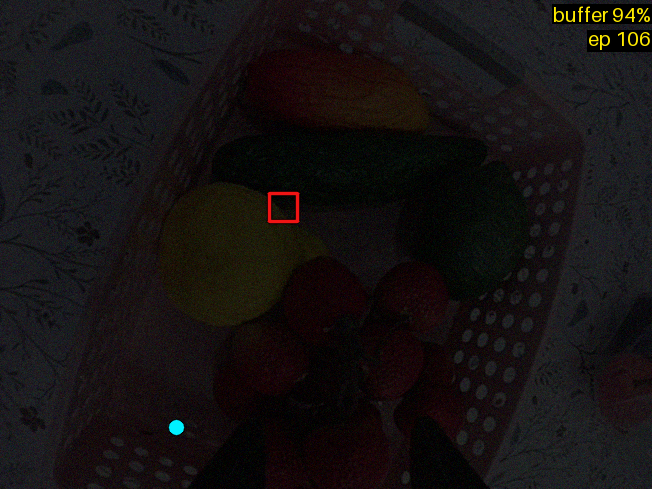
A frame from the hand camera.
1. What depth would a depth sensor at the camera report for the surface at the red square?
22.7cm
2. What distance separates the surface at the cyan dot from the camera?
20.5cm
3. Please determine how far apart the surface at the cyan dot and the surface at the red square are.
14.8cm
